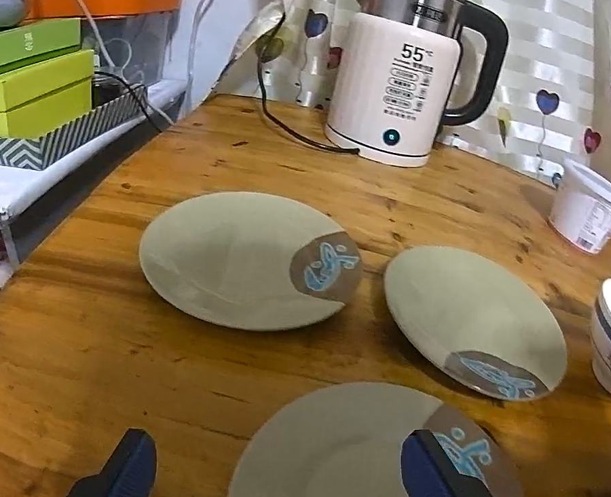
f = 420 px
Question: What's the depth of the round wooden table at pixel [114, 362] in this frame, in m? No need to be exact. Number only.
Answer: 0.21

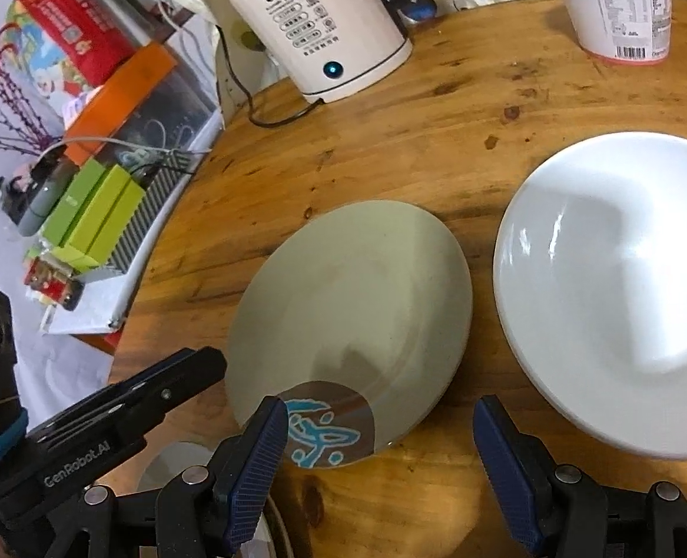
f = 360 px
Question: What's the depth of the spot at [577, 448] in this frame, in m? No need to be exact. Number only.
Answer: 0.11

